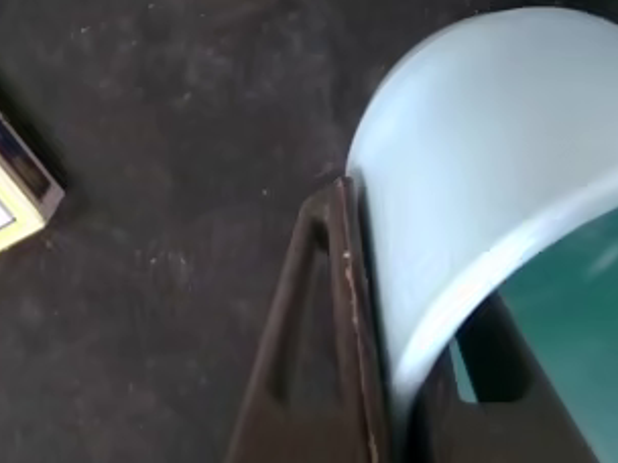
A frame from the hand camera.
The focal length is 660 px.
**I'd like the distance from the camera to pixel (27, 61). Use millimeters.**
Roughly 147 millimeters from the viewpoint.

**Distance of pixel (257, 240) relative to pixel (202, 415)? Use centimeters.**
Around 6.1 centimeters.

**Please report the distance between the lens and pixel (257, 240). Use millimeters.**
It's about 173 millimeters away.

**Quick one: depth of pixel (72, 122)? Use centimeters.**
Estimated at 15.4 centimeters.

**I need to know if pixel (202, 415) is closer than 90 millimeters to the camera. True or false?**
false

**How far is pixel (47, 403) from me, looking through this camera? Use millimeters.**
About 191 millimeters from the camera.

